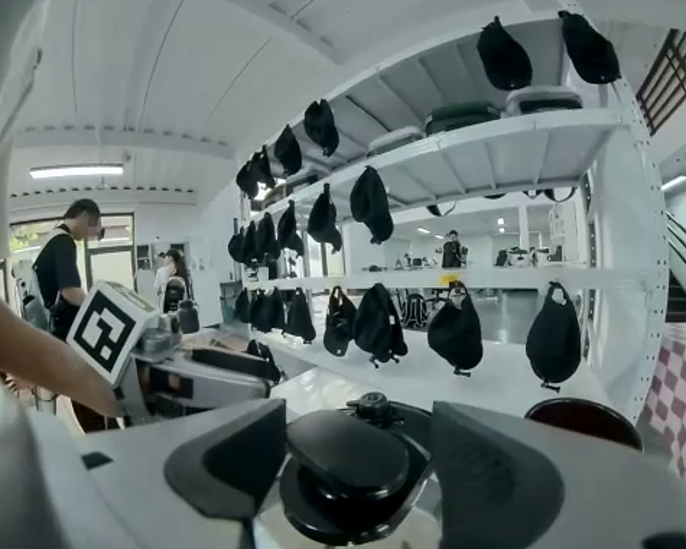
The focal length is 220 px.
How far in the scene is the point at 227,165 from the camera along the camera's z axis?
2.955 m

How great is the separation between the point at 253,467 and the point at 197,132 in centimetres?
333.8

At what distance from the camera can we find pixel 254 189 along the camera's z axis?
1.316 m

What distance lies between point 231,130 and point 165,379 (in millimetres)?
3140

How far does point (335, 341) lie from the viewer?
2.862ft

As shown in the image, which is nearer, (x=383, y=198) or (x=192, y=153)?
(x=383, y=198)

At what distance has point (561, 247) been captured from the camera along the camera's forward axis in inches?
112.17

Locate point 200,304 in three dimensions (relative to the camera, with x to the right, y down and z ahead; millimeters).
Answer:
(-2709, 506, 3742)

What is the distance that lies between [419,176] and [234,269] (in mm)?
4516

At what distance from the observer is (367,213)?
69.2 cm

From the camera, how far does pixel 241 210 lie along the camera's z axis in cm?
149.0

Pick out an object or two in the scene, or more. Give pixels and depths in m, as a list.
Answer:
- broad black handle (347, 471): 0.104 m
- small dark valve knob (367, 405): 0.191 m

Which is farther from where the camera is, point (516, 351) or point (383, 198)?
point (516, 351)

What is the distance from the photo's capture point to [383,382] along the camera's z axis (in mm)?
717

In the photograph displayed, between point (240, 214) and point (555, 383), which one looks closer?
point (555, 383)

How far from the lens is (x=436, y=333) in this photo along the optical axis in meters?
0.564

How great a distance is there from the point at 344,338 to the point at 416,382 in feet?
1.092

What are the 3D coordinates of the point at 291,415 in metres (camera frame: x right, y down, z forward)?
(-0.342, 0.871, 1.187)
